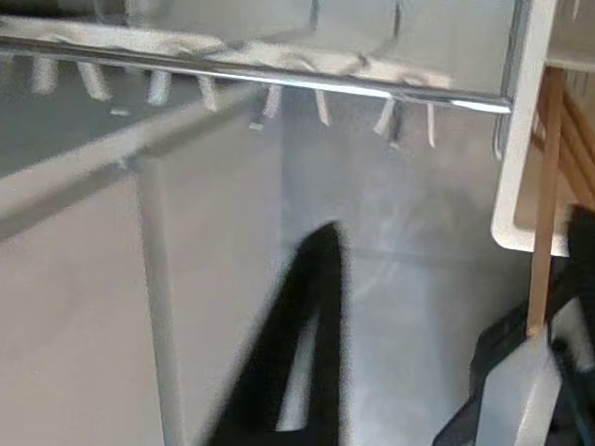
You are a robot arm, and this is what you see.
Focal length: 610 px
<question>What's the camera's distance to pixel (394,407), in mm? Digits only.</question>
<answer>1000</answer>
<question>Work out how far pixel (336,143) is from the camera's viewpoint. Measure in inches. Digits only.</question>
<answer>34.2</answer>
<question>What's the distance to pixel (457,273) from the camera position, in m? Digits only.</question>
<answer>0.880</answer>
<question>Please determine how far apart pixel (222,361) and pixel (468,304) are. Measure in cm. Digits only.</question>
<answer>43.5</answer>
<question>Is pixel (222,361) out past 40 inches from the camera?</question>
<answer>Nope.</answer>
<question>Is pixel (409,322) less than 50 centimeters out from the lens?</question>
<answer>Nope.</answer>
